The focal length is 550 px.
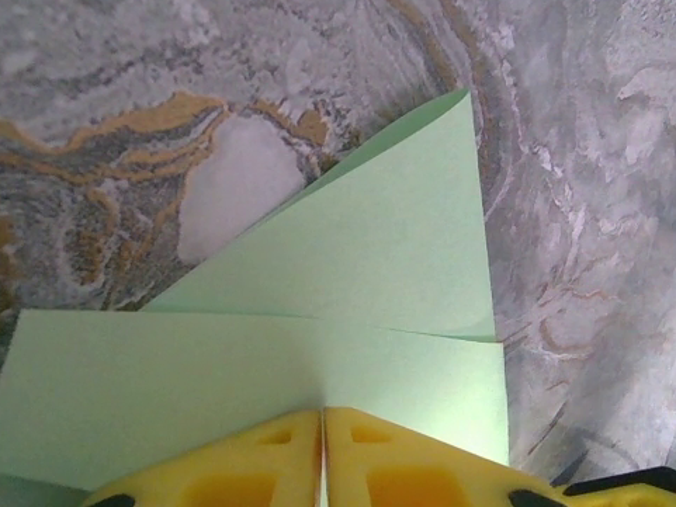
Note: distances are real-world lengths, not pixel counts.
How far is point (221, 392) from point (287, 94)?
0.040m

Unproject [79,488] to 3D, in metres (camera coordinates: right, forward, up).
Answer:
(-0.030, 0.064, -0.028)

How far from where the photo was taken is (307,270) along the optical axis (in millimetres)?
78

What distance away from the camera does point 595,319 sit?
0.581 ft

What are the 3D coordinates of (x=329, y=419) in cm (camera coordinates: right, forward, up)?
(-0.1, 8.4, -2.5)

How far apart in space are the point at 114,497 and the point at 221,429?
1.6 centimetres

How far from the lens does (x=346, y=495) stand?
65mm

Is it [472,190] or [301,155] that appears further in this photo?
[472,190]

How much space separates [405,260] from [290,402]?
29 mm

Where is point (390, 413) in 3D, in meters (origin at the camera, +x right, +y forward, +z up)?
(0.009, 0.101, -0.029)

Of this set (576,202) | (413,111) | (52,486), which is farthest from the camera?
(576,202)

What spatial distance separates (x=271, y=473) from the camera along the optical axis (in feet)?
0.230

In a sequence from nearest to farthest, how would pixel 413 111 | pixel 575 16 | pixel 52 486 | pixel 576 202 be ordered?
1. pixel 52 486
2. pixel 413 111
3. pixel 575 16
4. pixel 576 202

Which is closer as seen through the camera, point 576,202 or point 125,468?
point 125,468

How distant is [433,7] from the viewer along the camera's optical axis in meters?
0.082

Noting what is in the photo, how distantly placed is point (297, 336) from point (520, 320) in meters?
0.078

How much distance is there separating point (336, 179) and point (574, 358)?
13.0cm

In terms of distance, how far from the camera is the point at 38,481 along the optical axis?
0.197 ft

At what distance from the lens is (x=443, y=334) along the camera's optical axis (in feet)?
0.352

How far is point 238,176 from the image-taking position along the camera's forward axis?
0.067 m

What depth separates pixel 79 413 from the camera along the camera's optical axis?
6.0cm

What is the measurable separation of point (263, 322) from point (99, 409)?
0.91 inches
